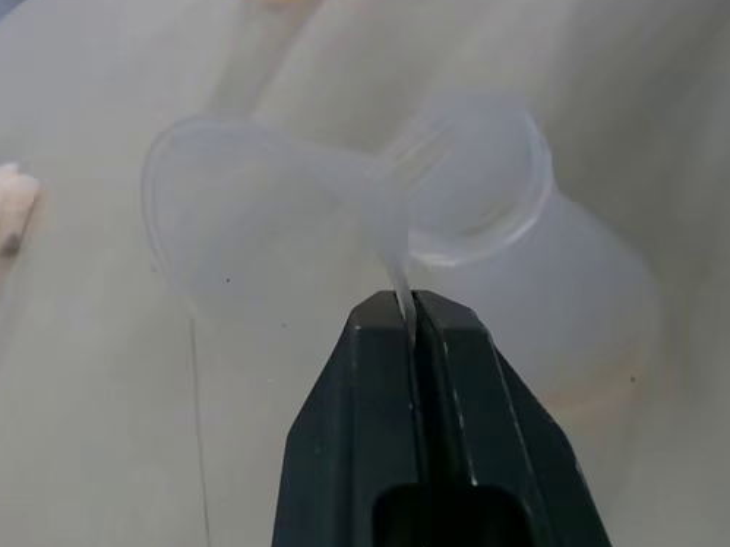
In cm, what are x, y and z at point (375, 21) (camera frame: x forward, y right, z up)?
(34.7, 0.6, 15.2)

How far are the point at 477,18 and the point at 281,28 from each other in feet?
0.499

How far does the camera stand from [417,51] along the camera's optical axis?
31.6 centimetres

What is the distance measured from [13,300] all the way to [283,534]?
1.556 ft

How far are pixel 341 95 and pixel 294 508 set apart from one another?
30.2 cm

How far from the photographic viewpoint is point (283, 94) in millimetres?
362

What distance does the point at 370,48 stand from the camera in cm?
34.0

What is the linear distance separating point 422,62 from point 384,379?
0.276m

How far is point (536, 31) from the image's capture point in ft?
0.913

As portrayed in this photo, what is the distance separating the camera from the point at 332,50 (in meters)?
0.357

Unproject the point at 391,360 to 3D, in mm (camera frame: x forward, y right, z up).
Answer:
(70, 3, -11)

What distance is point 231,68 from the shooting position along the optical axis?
1.332 feet

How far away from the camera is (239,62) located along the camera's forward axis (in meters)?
0.405

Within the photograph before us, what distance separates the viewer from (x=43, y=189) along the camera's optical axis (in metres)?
0.479

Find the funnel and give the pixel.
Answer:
(259,236)
